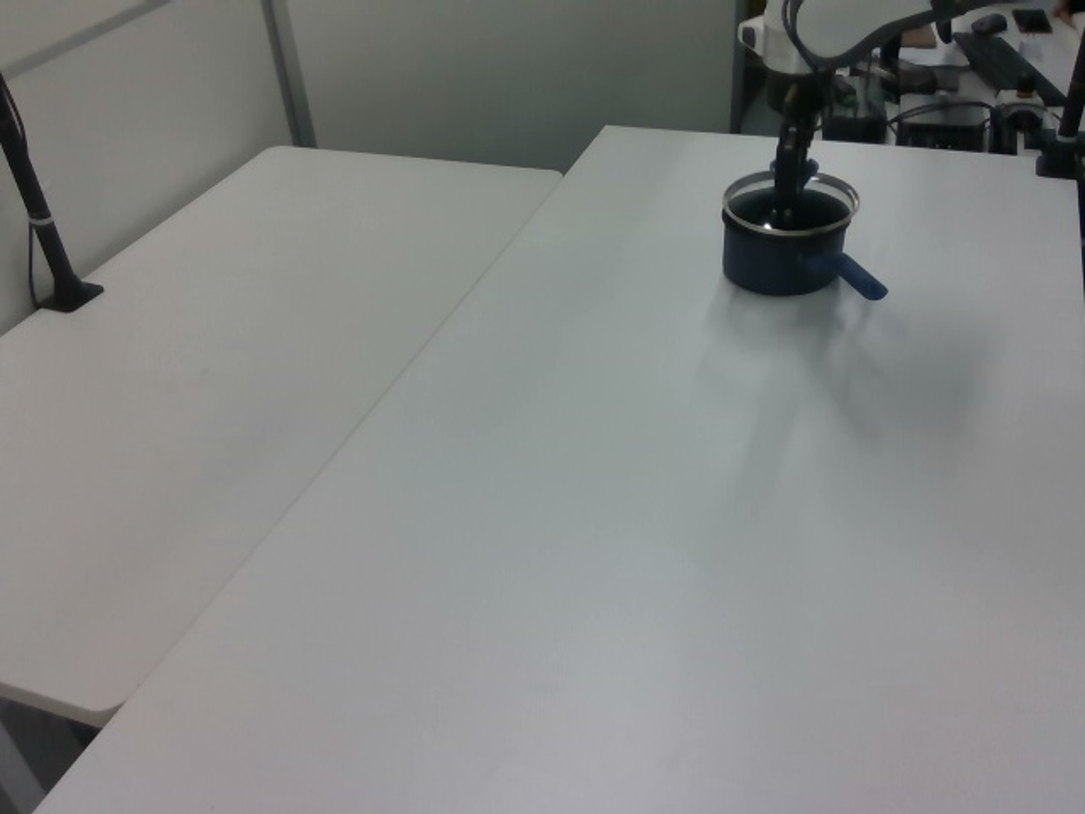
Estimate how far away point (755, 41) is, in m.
1.216
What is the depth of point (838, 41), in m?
1.025
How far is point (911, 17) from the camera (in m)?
0.983
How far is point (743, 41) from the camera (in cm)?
124.6
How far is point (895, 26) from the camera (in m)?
0.995
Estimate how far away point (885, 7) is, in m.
0.988
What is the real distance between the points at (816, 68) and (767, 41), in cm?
6.4
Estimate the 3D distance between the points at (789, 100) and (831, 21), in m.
0.196
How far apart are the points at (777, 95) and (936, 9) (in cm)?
26.5
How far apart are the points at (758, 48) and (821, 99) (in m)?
0.094
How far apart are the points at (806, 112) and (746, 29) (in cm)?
12.3
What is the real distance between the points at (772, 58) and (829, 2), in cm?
17.5
